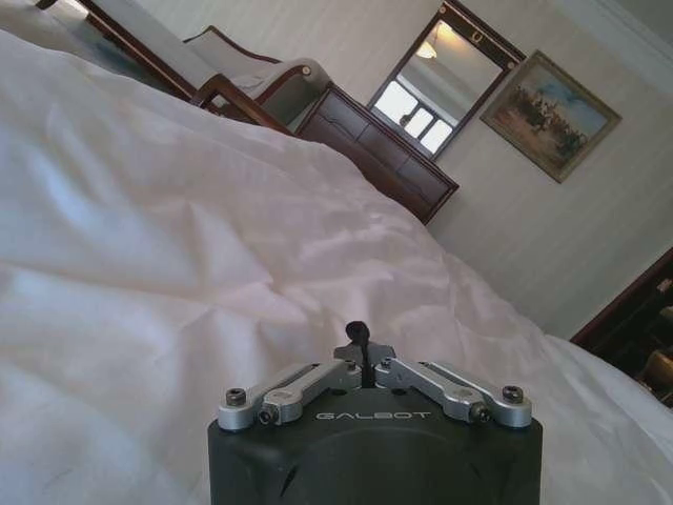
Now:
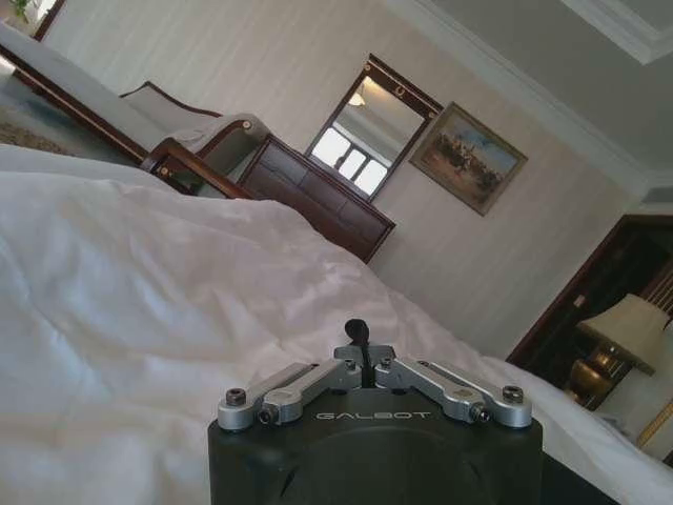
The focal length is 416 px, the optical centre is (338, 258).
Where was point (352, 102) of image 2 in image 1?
[422, 53]
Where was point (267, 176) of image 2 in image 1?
[326, 127]
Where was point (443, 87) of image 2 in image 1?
[527, 33]
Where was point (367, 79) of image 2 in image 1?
[441, 23]
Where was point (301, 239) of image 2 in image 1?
[348, 186]
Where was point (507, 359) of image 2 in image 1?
[572, 338]
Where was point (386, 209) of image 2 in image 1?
[450, 170]
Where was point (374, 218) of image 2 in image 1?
[436, 178]
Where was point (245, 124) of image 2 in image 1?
[305, 70]
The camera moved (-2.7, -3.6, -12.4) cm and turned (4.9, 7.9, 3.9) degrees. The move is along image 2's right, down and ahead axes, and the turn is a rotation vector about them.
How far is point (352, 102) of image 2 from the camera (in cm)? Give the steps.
Match in image 1: (422, 53)
Lens distortion: small
Without the rotation = (422, 53) rotated by (-4.9, -7.9, -3.9) degrees = (349, 95)
Disparity in y = 95 - 102 = -7 px, too small to triangulate
Estimated depth ~ 338.5 cm
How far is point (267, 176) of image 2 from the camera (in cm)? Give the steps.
Match in image 1: (326, 127)
Lens distortion: small
Without the rotation = (326, 127) rotated by (-4.9, -7.9, -3.9) degrees = (261, 167)
Disparity in y = 167 - 176 = -9 px, too small to triangulate
Estimated depth ~ 303.8 cm
